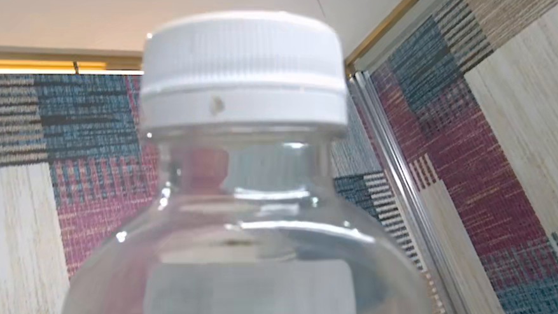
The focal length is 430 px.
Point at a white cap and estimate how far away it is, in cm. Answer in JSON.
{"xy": [242, 67], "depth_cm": 7.8}
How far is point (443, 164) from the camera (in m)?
0.854
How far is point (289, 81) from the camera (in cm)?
7.9
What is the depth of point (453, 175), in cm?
83.8
